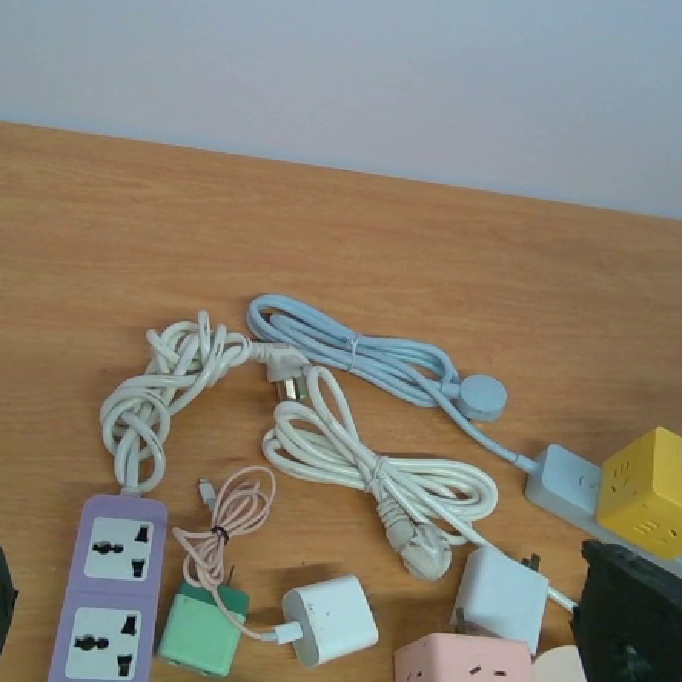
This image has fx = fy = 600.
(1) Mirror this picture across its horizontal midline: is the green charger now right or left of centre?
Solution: left
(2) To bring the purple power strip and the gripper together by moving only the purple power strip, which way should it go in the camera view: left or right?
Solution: right
